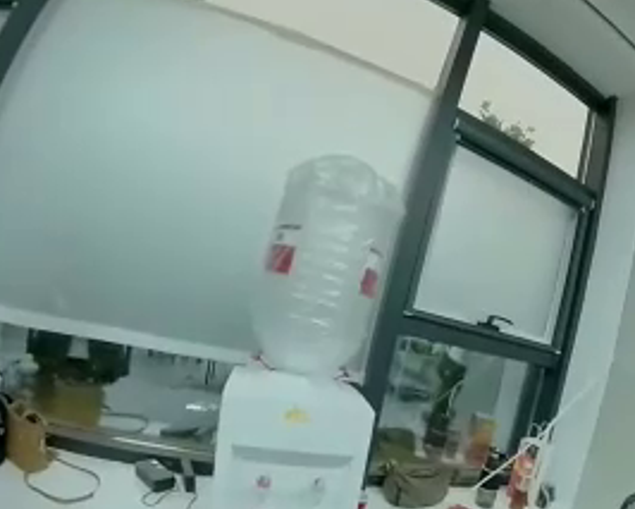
lens-to-surface at (323, 206) distance - 0.77 m
dist the surface at (323, 206) to the surface at (280, 53) - 0.98 m
estimated depth of the surface at (495, 32) - 1.61 m
the surface at (280, 53) depth from viewpoint - 1.45 m
farther object (the surface at (583, 25) | the surface at (325, 290)) - the surface at (583, 25)
